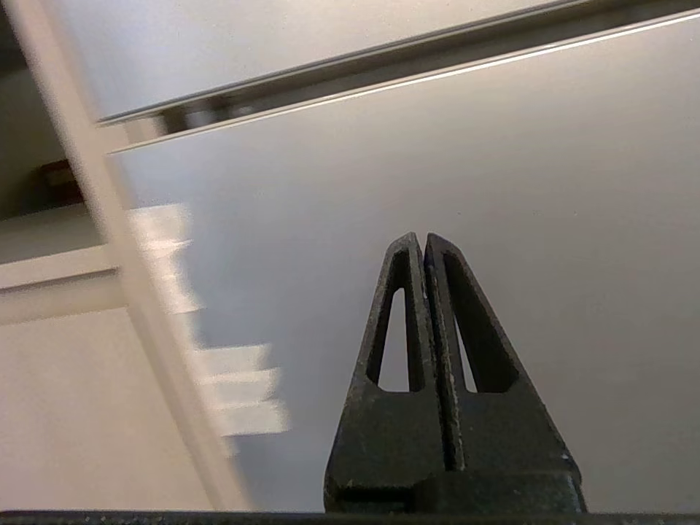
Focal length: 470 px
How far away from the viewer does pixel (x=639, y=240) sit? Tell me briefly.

About 7.6 inches.

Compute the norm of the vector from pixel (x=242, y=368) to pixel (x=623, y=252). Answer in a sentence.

They're about 7.8 inches apart.

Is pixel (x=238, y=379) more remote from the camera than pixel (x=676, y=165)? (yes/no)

yes

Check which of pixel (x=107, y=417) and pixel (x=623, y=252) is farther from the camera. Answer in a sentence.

My answer is pixel (x=107, y=417).

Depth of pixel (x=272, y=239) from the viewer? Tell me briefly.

Around 9.1 inches.

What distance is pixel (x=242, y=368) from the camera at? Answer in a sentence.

It's roughly 10.3 inches from the lens.

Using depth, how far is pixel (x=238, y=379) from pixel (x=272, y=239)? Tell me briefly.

approx 3.4 inches

